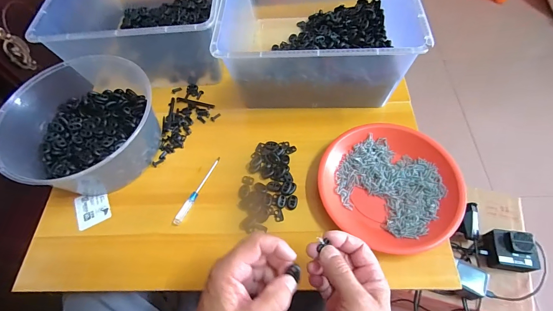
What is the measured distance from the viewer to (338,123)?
51.0 cm

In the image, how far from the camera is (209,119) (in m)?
0.534

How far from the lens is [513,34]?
4.830 ft

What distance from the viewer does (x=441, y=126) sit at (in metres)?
1.016

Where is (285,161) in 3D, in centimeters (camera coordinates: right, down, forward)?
(1.3, 0.9, 47.2)

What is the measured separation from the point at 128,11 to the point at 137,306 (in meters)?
0.628

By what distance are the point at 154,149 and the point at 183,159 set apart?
0.049 m

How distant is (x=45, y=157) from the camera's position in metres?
0.482

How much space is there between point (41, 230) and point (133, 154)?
0.179m

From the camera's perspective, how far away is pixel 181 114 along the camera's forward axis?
1.773 ft

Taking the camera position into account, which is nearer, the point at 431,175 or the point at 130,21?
the point at 431,175

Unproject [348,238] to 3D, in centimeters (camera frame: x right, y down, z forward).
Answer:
(7.9, 9.2, 33.1)

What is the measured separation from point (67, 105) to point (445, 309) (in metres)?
0.838

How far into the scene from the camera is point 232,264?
28.3cm

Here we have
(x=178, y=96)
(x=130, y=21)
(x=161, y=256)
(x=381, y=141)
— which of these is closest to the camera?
(x=161, y=256)

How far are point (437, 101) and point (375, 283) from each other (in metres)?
0.929

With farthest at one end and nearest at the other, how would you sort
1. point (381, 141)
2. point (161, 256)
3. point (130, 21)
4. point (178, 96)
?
point (130, 21), point (178, 96), point (381, 141), point (161, 256)

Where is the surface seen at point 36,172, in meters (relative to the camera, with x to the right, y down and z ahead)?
(-0.357, 0.024, 0.448)

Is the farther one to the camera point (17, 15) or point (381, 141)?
point (17, 15)

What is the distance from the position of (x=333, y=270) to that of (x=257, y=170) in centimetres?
21.4

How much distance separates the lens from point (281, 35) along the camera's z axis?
2.065 feet

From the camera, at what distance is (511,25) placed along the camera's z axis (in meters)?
1.453
